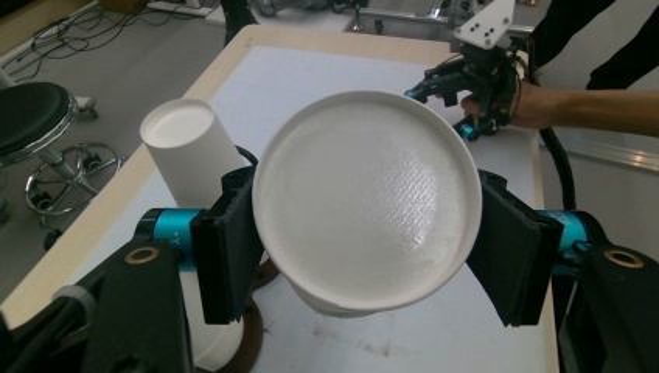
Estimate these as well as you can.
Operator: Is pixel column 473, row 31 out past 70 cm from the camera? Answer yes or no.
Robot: No.
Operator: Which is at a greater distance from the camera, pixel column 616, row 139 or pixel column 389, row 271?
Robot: Pixel column 616, row 139.
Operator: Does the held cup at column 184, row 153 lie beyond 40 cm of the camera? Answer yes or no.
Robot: No.
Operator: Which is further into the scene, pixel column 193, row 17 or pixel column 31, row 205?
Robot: Pixel column 193, row 17.
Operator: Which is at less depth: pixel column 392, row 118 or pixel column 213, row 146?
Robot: Pixel column 392, row 118.
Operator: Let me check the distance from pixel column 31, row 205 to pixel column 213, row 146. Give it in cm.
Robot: 129.6 cm.
